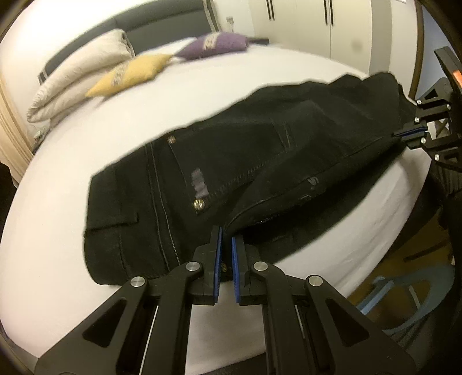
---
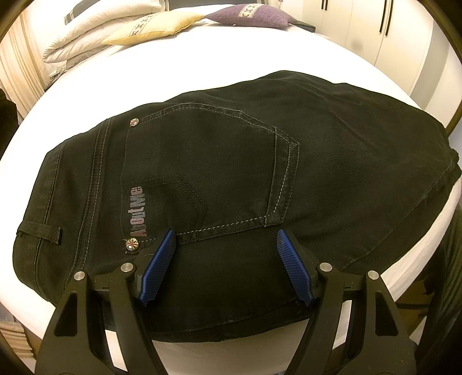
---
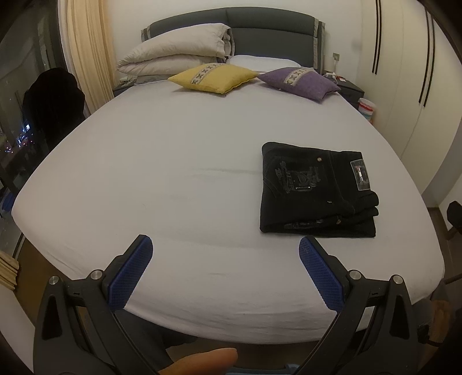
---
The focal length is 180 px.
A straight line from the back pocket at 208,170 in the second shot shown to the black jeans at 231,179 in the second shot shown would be 1.9 cm long.
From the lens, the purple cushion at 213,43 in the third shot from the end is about 76.4 cm away.
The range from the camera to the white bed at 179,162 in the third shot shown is 45.9 cm.
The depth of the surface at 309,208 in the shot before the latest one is 12.7 cm.
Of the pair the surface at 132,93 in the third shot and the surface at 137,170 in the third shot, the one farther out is the surface at 132,93 in the third shot.
